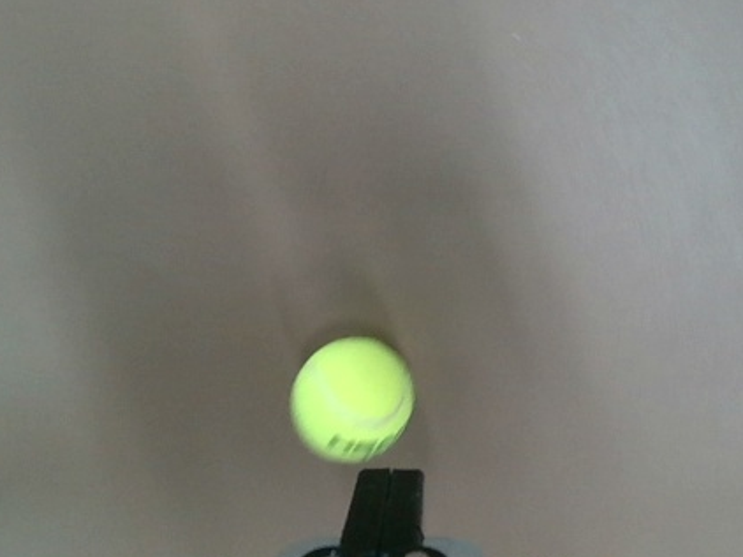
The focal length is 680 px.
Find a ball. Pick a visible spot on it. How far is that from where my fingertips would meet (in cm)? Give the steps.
Where the fingertips would meet: pixel (388, 509), depth ≈ 16.4 cm
Ball: pixel (351, 401), depth ≈ 34.3 cm
Ahead = object depth − fingertip depth = 34.3 − 16.4 = 17.9 cm
Right of the fingertips ≈ -3.0 cm
Down from the fingertips ≈ 1.3 cm
Total distance = √(ahead² + right² + down²) = √(17.9² + (-3.0)² + 1.3²) = 18.2 cm
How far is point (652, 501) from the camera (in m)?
0.389
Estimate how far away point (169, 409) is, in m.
0.434
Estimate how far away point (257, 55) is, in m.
0.391
